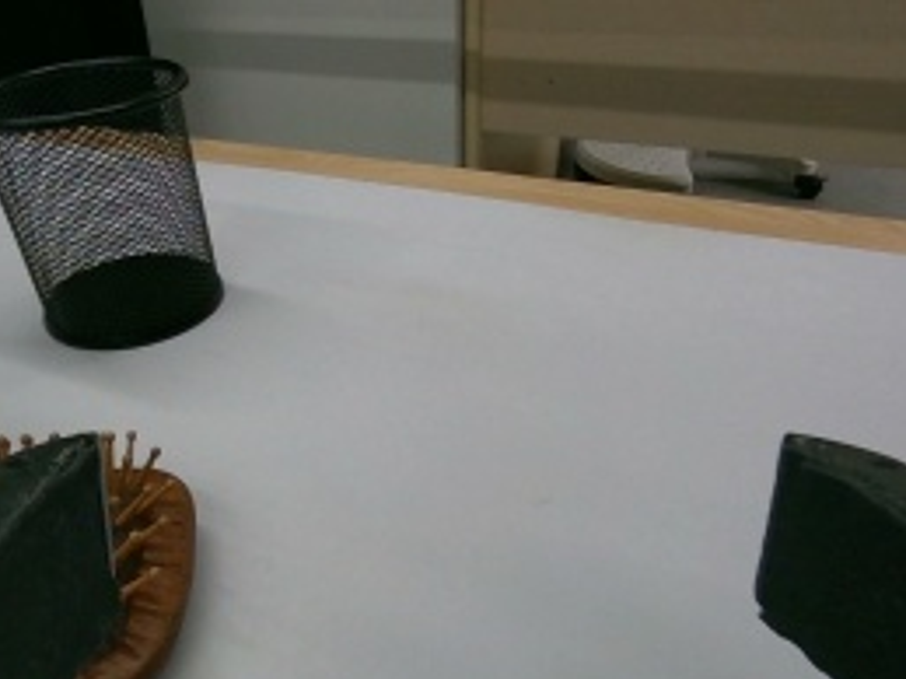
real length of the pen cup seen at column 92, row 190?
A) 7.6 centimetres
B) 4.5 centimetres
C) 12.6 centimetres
C
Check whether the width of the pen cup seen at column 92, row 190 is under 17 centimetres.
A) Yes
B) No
A
